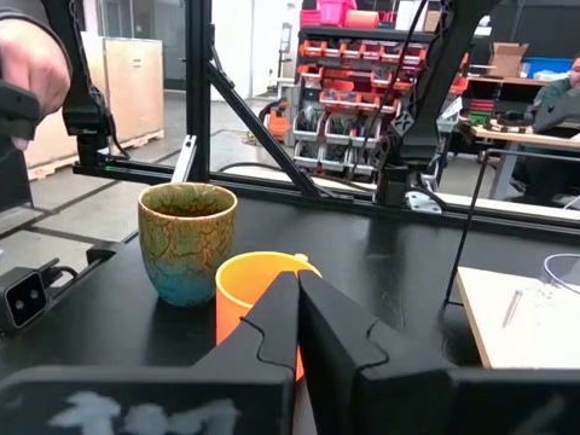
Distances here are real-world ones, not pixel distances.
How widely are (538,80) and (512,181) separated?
162.1 centimetres

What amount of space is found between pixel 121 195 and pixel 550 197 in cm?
279.7

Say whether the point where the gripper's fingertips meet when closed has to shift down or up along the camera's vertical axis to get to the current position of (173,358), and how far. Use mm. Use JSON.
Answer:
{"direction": "down", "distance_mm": 107}

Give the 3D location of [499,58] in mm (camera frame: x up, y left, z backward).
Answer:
(1382, -1811, -3538)

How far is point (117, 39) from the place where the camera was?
322.7 centimetres

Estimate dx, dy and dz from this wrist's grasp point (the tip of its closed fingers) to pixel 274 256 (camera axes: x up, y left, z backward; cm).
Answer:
(-1.6, 1.6, -23.9)

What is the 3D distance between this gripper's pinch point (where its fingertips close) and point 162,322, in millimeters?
313

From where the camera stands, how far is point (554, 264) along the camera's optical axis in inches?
14.27

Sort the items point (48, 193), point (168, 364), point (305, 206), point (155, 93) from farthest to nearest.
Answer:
point (155, 93), point (48, 193), point (305, 206), point (168, 364)

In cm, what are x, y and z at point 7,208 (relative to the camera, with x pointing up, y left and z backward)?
(5.8, 178.9, -231.8)

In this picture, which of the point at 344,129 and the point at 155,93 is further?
the point at 155,93

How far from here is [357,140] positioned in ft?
7.143

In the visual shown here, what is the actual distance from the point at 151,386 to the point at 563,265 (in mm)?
413

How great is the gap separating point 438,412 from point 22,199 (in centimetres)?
295.8

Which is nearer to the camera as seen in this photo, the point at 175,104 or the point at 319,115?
the point at 319,115

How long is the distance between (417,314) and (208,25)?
0.538m

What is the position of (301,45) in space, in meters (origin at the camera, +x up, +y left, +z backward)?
(0.925, -0.057, -2.109)

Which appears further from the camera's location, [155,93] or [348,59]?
[155,93]

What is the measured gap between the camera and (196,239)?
357 mm

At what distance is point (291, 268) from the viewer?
1.132ft

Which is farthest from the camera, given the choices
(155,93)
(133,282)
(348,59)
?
(155,93)

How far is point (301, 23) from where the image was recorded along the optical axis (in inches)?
81.48

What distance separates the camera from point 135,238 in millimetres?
528

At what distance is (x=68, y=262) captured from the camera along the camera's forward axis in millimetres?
1910

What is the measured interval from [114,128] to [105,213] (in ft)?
6.258

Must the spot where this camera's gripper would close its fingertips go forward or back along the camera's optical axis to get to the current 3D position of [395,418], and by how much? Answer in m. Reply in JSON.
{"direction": "back", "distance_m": 0.062}

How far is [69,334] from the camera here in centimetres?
35.1
